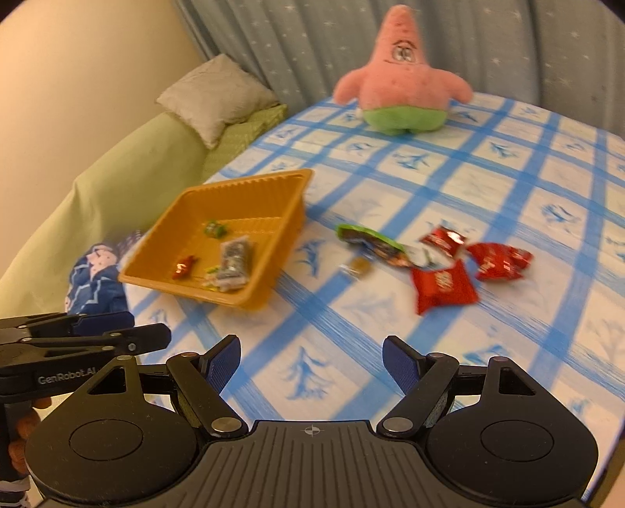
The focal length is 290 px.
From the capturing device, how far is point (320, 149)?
0.544m

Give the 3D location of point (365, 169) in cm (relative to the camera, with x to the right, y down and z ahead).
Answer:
(8.7, -16.5, 45.2)

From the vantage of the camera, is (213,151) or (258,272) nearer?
(258,272)

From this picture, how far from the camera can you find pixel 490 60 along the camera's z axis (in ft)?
1.470

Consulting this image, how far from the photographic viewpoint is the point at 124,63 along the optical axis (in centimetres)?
102.1

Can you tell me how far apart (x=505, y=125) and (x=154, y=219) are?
1442 mm

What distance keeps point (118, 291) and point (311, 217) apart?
2.682ft

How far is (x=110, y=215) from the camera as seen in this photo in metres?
1.115

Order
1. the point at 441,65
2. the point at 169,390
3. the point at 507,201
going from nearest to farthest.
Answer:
the point at 169,390 → the point at 507,201 → the point at 441,65

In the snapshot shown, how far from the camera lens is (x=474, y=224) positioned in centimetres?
31.3

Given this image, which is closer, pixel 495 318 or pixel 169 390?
pixel 169 390

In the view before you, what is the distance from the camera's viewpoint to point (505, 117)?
0.442m

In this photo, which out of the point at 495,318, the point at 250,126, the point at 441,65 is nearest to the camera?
the point at 495,318

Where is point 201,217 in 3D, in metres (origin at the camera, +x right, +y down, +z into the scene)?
(-0.204, -0.099, 0.508)

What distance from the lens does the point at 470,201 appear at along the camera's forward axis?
1.101ft

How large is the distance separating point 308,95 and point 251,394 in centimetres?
126.5

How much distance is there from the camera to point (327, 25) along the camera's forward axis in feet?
2.355

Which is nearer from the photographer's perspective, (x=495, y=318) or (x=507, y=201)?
(x=495, y=318)

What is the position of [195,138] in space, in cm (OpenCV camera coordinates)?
(-56.8, -64.9, 124.7)

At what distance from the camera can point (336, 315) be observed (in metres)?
0.303

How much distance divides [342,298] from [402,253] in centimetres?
8.0

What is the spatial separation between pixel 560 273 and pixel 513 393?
0.263m

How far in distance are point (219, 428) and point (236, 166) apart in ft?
2.135
